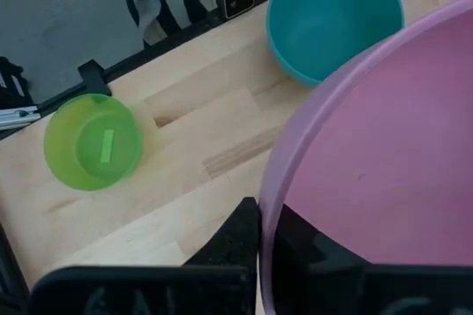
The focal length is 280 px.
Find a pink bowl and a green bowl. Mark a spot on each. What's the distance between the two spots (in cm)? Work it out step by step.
Pink bowl: at (386, 166), depth ~ 13.2 cm
Green bowl: at (92, 143), depth ~ 38.4 cm
Offset in the image plane ~ 25.9 cm
Depth offset = 38.4 - 13.2 = 25.2 cm
Distance = sqrt(offset in the image plane**2 + depth offset**2) = sqrt(25.9**2 + 25.2**2) = 36.1 cm
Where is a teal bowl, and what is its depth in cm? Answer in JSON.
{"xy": [322, 31], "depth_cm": 37.3}
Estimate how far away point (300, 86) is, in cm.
37.9
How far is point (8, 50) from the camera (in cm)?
124.8
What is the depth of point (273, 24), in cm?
32.9
